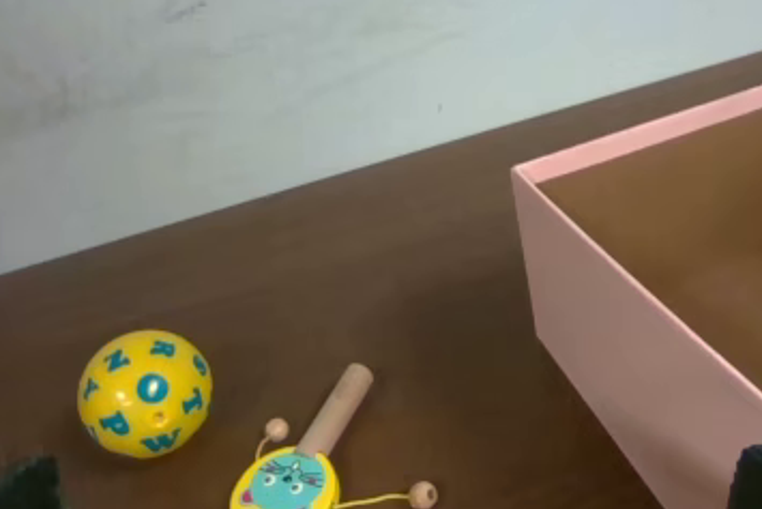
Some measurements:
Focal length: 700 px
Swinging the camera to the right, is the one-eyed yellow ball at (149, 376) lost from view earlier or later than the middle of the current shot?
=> earlier
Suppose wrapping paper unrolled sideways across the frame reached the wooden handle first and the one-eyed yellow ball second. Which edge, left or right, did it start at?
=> right
